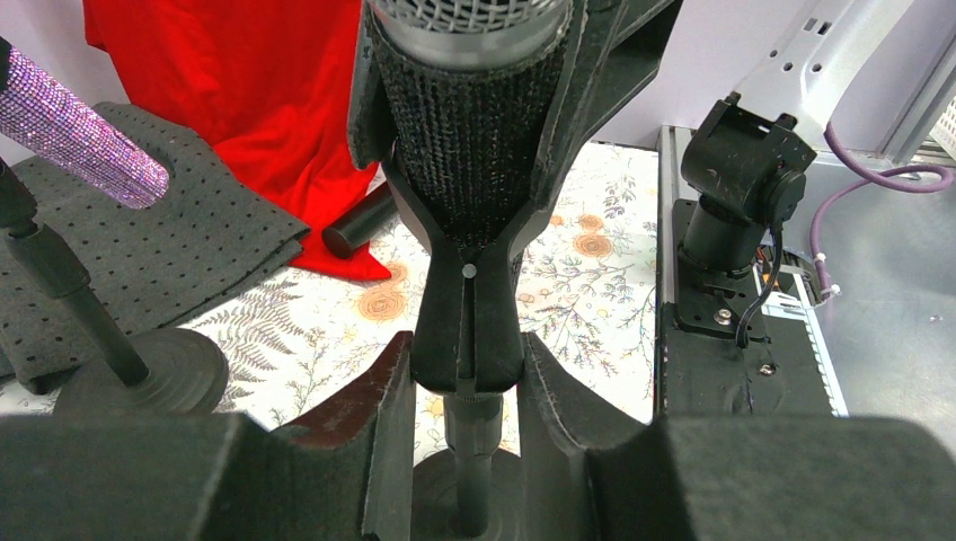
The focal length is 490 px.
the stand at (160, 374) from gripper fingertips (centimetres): 31
